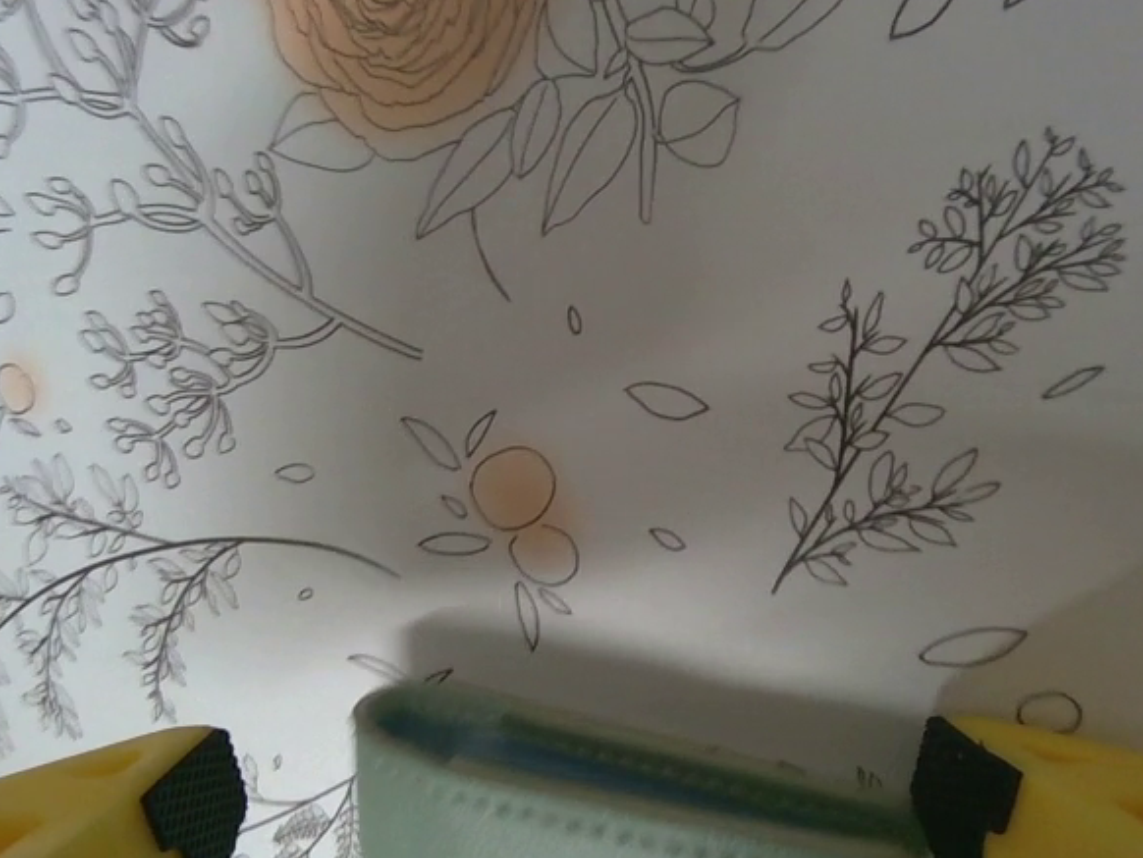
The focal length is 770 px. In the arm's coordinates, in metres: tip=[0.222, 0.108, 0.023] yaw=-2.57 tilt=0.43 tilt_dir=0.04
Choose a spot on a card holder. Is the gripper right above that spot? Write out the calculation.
Card holder: pixel (517, 819)
Going straight down, the gripper lands at: (614, 701)
Offset right in the image: about -0.009 m
Offset up in the image: about -0.012 m
Image right, in the arm's axes = (cos(yaw), sin(yaw)) = (cos(-2.57), sin(-2.57)) = (-0.841, -0.541)
Image up, in the arm's axes = (-sin(yaw), cos(yaw)) = (0.541, -0.841)
Move = offset right * image right + offset up * image up = -0.009 * (-0.841, -0.541) + (-0.012) * (0.541, -0.841) = (0.001, 0.015) m
Goal = tip + move = (0.222, 0.108) + (0.001, 0.015) = (0.223, 0.123) m
Distance to move = sqrt(0.001^2 + 0.015^2) = 0.015 m
Lined up (within 0.02 m)? 0.015 < 0.02, so yes
